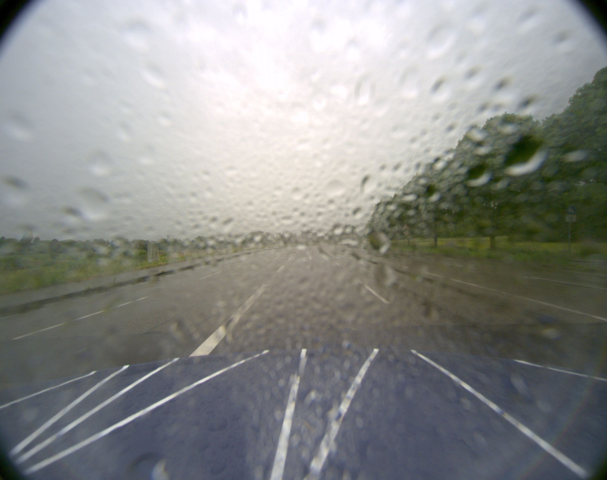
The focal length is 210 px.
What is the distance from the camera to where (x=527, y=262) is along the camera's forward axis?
11.5 meters

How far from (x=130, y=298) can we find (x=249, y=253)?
22400mm

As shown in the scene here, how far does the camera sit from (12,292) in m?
7.62

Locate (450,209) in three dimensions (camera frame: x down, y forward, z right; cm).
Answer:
(-431, 2793, 1910)

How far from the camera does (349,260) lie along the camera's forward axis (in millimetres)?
16269

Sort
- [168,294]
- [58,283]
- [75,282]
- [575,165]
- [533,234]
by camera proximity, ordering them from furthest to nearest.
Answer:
[533,234], [575,165], [75,282], [58,283], [168,294]

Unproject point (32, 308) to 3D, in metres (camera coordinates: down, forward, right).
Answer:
(1.98, 6.41, -8.18)

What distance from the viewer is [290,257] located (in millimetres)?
20504

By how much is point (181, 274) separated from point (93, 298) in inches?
185

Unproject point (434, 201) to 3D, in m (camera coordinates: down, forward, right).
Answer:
(-4.48, 23.23, 14.17)

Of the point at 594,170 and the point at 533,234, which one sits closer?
the point at 594,170

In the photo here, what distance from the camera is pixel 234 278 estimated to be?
33.5 feet

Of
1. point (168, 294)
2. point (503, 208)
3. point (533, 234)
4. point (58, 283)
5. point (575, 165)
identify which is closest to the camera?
point (168, 294)

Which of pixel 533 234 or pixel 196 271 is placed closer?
pixel 196 271

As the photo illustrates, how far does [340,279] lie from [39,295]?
11.3 meters

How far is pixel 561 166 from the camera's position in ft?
37.7

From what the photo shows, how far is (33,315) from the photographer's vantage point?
19.9ft

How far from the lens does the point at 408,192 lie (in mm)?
30438

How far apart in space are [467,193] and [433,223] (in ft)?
38.1

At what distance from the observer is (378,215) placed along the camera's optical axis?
56.8m

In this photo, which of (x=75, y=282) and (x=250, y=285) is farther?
(x=75, y=282)

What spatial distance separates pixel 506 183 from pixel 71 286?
28068mm

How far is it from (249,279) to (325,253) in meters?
16.1
